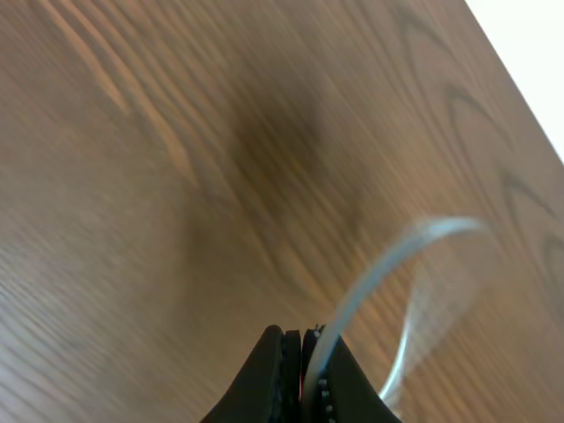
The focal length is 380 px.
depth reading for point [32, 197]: 21 cm
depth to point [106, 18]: 24 cm
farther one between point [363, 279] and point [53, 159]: Point [363, 279]
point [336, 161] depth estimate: 30 cm
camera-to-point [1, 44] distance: 21 cm
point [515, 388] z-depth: 36 cm
